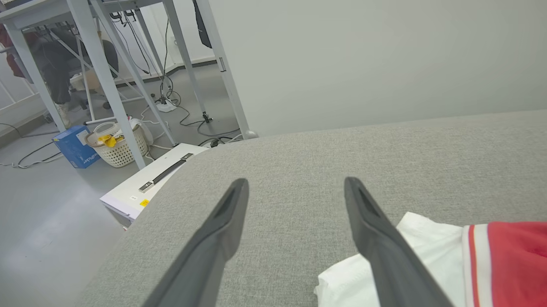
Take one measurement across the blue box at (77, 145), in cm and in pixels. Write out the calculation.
Actual size ≈ 19.7 cm
Endpoints: (67, 129), (89, 165)
Apparent size = sqrt((89 - 67)^2 + (165 - 129)^2) = 42 px
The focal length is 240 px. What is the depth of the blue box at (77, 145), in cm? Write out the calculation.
Depth = focal length * actual size / apparent size = 240 * 19.7 / 42 = 112.6 cm
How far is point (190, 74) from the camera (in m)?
1.300
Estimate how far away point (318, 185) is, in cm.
27.2
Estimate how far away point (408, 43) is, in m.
0.471
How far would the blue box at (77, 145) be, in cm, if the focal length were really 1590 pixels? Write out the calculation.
Depth = focal length * actual size / apparent size = 1590 * 19.7 / 42 = 745.8 cm
